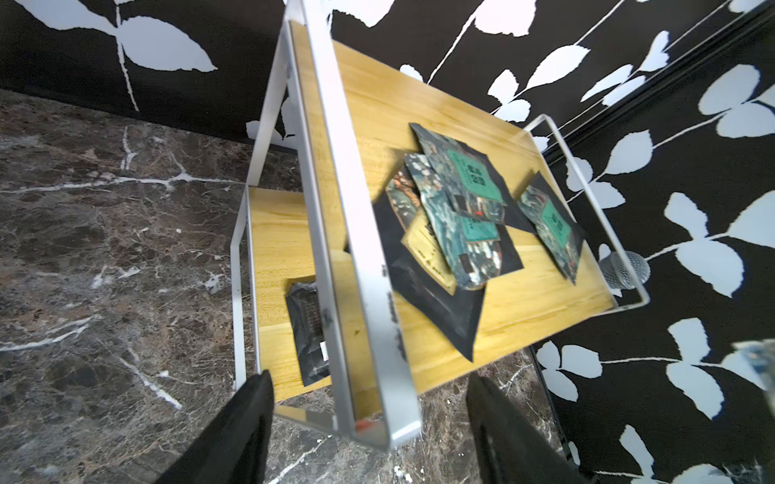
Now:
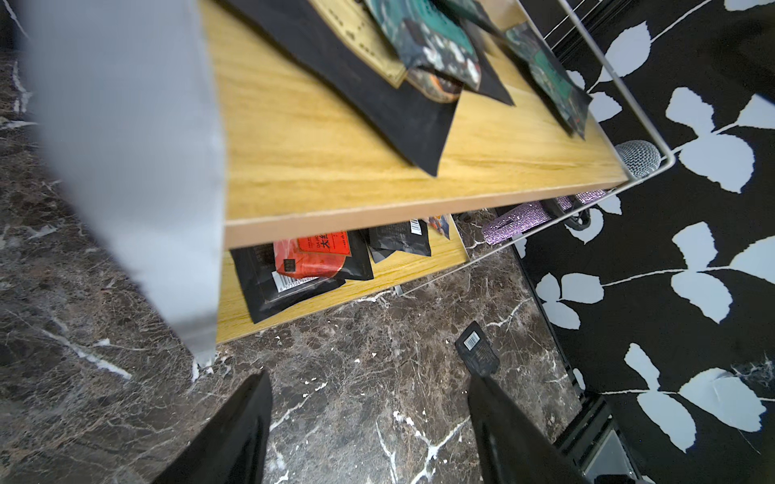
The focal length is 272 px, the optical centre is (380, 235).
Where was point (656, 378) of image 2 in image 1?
[650, 465]
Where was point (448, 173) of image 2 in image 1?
[477, 347]
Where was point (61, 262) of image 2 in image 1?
[139, 299]
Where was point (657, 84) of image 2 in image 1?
[657, 184]
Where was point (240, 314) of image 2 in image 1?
[294, 378]
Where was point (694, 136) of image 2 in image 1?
[689, 238]
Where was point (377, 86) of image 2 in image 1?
[442, 298]
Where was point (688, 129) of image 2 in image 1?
[684, 231]
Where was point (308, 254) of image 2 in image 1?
hidden
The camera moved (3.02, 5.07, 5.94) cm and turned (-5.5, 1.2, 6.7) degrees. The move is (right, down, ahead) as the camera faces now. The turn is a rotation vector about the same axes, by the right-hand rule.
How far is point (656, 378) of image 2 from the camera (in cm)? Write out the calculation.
Same point in image 1: (650, 465)
Lens distortion: small, but non-square pixels can throw off triangulation
Depth ~ 57.4 cm
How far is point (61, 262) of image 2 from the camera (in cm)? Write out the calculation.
Same point in image 1: (139, 299)
Lens distortion: small
Without the rotation = (139, 299) rotated by (5.5, -1.2, -6.7) degrees = (142, 301)
Shift in x = 142 - 61 = 81 px
Pixels from centre = 142 - 380 = -238 px
Depth = (focal length * move right - pixels from centre * move ahead) / shift = (272 * 3.02 - (-238) * 5.94) / 81 = (821.44 - (-1413.72)) / 81 = 2235.16 / 81 = 27.6 cm
